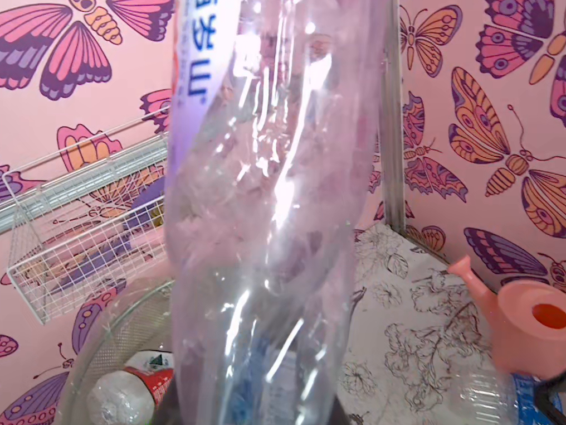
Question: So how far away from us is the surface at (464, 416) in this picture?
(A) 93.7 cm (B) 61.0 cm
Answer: B

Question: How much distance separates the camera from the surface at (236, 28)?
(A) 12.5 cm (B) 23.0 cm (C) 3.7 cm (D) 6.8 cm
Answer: D

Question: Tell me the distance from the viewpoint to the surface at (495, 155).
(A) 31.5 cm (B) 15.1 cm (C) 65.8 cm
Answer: C

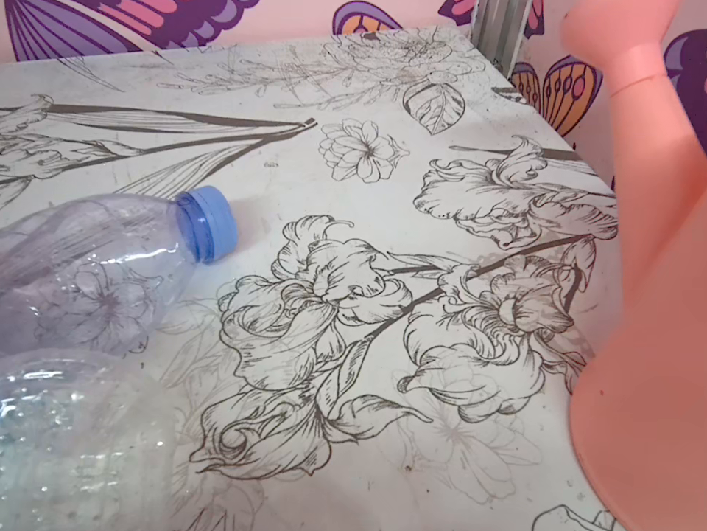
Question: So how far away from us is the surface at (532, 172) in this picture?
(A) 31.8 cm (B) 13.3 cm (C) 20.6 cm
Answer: A

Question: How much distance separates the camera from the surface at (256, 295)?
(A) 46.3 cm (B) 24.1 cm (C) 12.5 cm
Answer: B

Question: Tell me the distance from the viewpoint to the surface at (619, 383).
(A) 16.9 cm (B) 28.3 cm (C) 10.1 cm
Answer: A

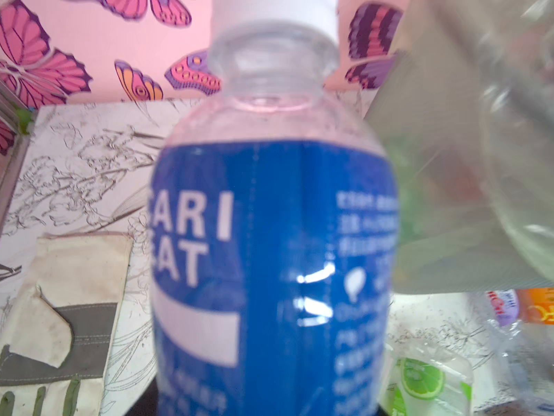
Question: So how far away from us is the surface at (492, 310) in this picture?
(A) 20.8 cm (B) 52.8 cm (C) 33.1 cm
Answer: C

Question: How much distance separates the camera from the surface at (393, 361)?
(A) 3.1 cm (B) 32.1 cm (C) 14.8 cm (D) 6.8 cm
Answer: B

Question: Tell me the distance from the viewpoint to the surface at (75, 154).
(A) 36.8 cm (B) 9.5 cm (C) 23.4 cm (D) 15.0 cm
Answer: A

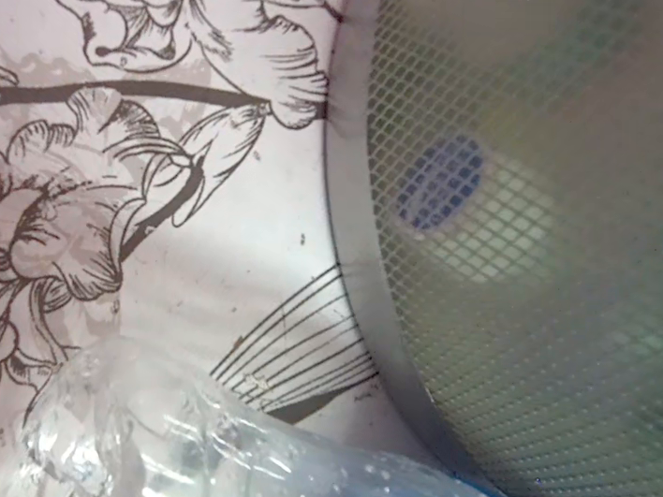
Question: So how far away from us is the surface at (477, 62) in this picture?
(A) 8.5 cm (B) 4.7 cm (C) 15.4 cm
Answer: C

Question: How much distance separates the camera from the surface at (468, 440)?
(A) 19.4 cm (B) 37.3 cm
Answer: A

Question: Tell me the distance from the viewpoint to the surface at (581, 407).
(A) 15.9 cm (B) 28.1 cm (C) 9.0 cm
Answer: A

